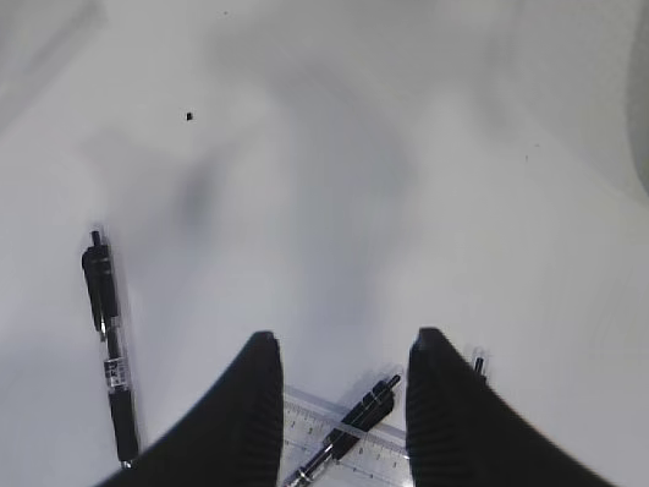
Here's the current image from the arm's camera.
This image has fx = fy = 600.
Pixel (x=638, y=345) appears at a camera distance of 0.33 m.
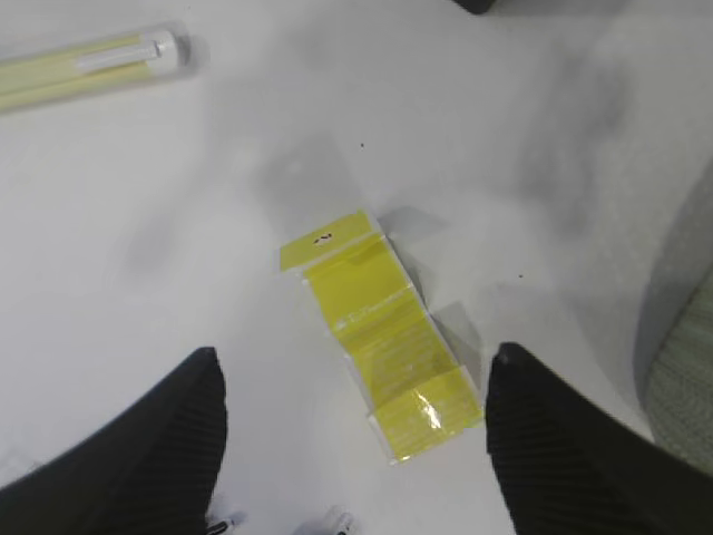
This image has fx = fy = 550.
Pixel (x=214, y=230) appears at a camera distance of 0.21 m.
